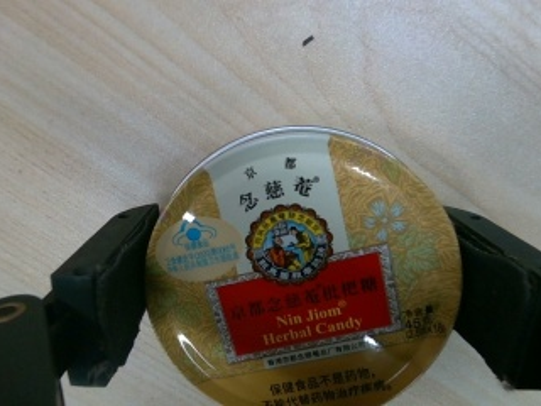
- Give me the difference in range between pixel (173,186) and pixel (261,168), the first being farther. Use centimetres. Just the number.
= 3.3
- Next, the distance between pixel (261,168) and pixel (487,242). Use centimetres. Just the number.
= 4.7
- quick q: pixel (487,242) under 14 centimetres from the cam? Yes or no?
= Yes.
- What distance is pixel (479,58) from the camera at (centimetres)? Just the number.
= 9.2
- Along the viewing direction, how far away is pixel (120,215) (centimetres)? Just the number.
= 8.5
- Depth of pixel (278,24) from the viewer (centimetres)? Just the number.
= 9.0
